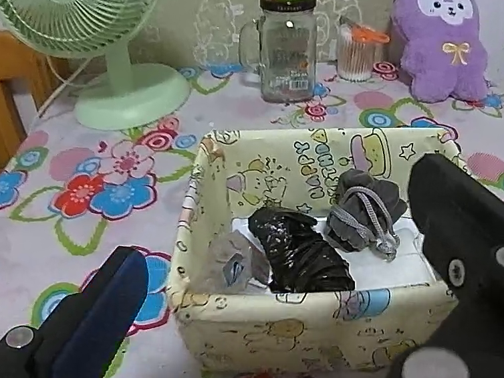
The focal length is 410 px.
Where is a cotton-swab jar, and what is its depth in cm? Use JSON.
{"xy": [358, 54], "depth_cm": 59.8}
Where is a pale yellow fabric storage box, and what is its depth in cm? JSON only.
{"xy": [308, 326], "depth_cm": 20.0}
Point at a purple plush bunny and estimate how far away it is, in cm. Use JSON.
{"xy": [442, 34], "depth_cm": 55.3}
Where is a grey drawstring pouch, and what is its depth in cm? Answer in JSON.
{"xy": [365, 213], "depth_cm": 30.0}
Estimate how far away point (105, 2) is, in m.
0.376
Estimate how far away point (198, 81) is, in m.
0.616
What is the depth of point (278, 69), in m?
0.528
